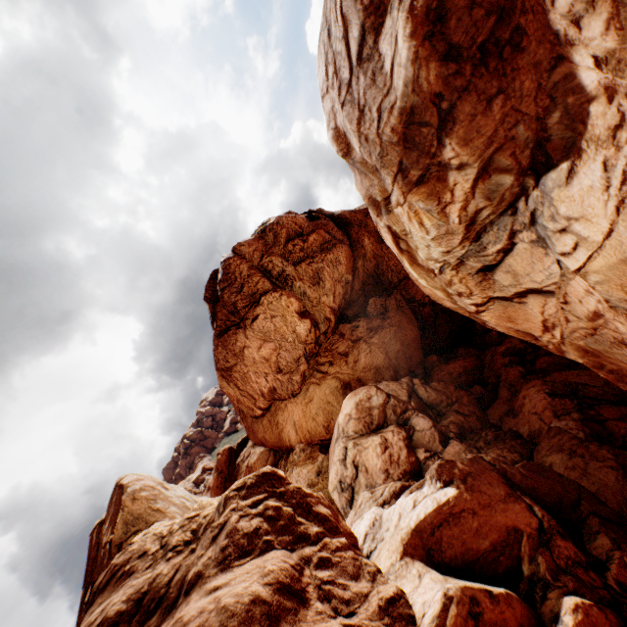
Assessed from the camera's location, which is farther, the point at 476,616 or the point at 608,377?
the point at 608,377

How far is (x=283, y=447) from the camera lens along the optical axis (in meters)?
34.1

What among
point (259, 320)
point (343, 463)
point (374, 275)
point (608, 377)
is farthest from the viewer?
point (374, 275)

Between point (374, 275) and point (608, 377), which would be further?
point (374, 275)

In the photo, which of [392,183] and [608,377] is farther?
[392,183]

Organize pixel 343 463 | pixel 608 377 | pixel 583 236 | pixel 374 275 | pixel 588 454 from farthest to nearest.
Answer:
pixel 374 275, pixel 343 463, pixel 588 454, pixel 608 377, pixel 583 236

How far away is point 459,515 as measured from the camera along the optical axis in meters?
12.1

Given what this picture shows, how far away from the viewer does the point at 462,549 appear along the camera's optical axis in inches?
460

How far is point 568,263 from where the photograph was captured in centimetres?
767

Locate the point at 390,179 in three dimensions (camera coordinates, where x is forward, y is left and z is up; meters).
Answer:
(13.31, -3.27, 5.68)

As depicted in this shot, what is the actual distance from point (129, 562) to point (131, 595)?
2326mm

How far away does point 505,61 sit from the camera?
716 centimetres

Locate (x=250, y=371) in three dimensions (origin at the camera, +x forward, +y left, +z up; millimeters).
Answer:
(31812, 6412, -5915)

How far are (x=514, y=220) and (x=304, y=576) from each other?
1429 centimetres

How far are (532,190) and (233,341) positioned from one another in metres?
28.1

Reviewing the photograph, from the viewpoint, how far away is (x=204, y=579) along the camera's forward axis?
11891mm

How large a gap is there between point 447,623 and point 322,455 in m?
23.5

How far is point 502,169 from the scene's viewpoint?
9031 millimetres

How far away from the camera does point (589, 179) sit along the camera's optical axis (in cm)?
676

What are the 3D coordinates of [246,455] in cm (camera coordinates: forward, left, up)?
(4072, 872, -1839)

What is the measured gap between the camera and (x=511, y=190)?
921 centimetres

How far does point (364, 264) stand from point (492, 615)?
28.2 meters

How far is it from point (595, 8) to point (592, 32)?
365mm
